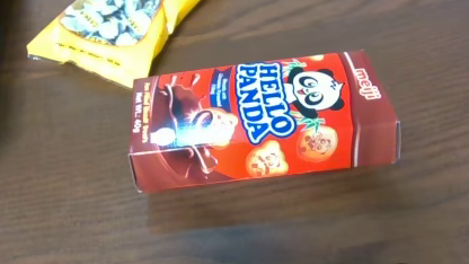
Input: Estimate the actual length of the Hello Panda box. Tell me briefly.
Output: Lengthwise, the Hello Panda box comes in at around 5.4 inches.
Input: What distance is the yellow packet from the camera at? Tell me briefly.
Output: Measured from the camera, the yellow packet is 11.0 inches away.
